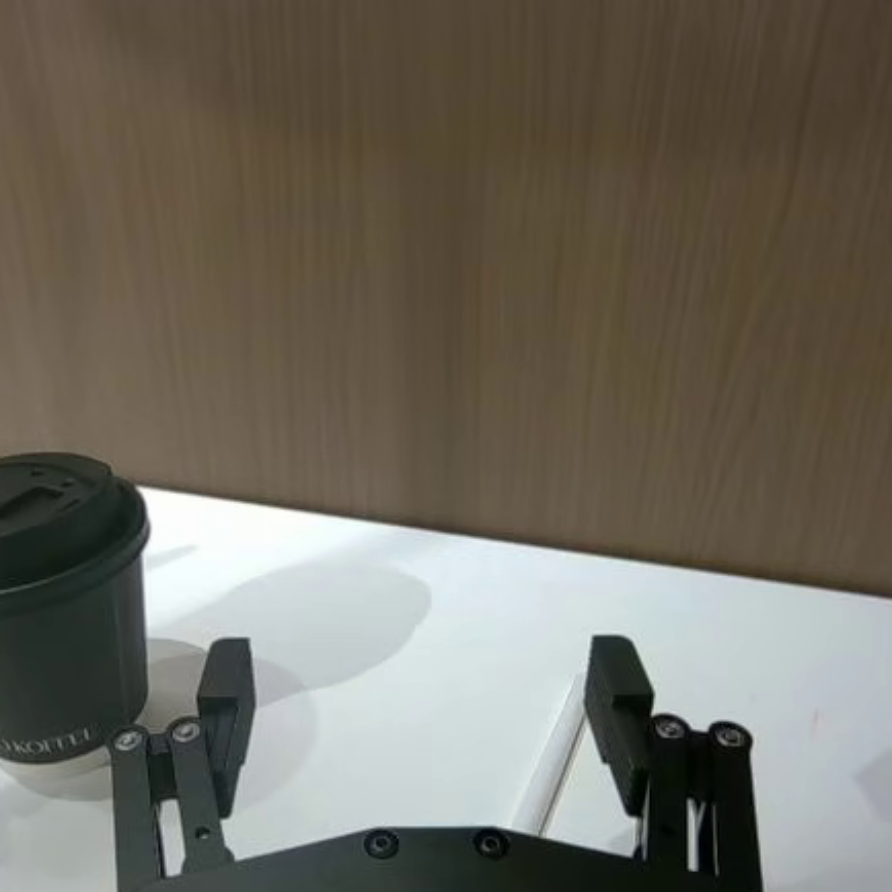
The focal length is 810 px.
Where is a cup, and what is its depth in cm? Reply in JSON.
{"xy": [27, 605], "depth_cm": 25.5}
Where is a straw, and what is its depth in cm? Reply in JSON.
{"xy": [551, 763], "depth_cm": 31.3}
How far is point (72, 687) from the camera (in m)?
0.285
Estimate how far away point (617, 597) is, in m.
0.404
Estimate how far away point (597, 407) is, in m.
0.399
